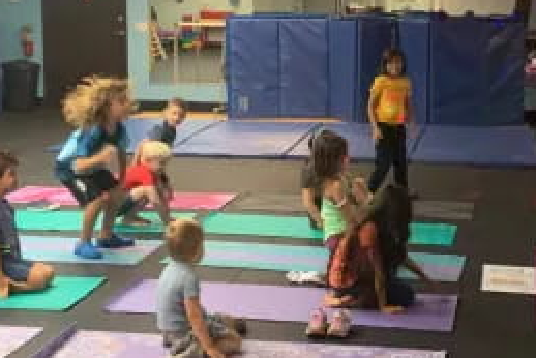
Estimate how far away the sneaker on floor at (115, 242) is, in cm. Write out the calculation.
Endpoints: (95, 242), (134, 242)
True size ≈ 28.7 cm
Apparent size = 134 - 95 = 39 px
Focal length ≈ 1080 px
Depth = focal length · true size / apparent size = 1080 · 28.7 / 39 = 794.8 cm
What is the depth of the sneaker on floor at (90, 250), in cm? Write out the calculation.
Endpoints: (73, 250), (103, 250)
True size ≈ 21.1 cm
Apparent size = 103 - 73 = 30 px
Depth = focal length · true size / apparent size = 1080 · 21.1 / 30 = 759.6 cm
